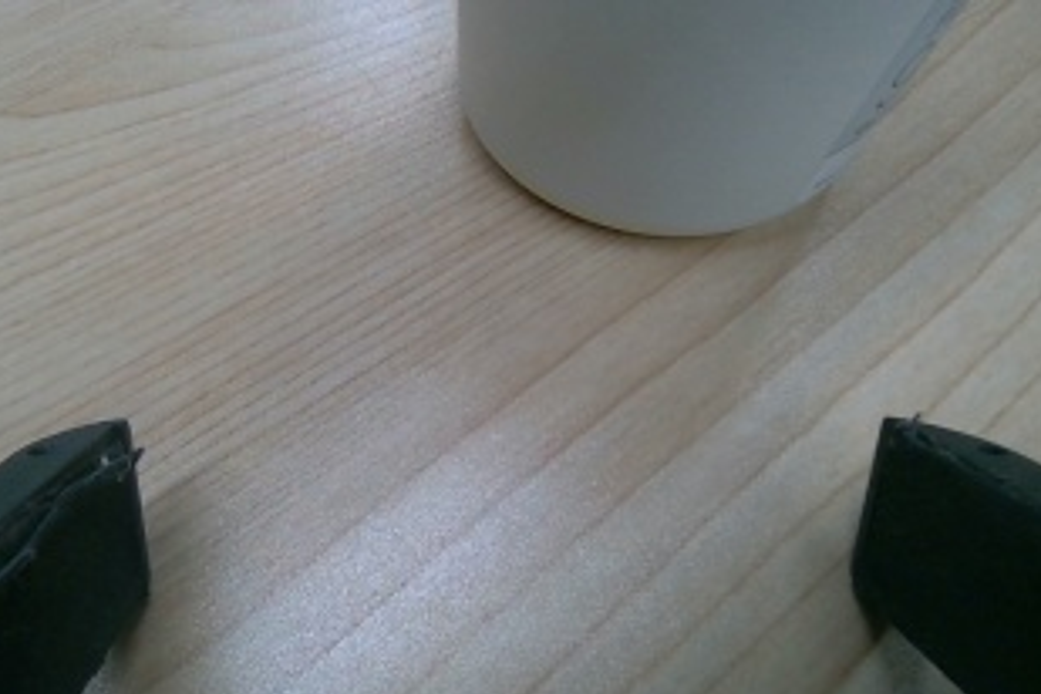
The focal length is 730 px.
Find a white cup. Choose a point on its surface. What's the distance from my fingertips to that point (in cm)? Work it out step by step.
Where the fingertips would meet: pixel (483, 453), depth: about 11.4 cm
White cup: pixel (675, 112), depth: about 10.4 cm
Ahead = object depth - fingertip depth = 10.4 - 11.4 = -1.0 cm
Right of the fingertips: about 2.7 cm
Down from the fingertips: about -4.9 cm
Total distance = sqrt(ahead^2 + right^2 + down^2) = sqrt((-1.0)^2 + 2.7^2 + (-4.9)^2) = 5.7 cm
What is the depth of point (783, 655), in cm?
10.2
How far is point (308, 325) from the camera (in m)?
0.123
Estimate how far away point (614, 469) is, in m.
0.114
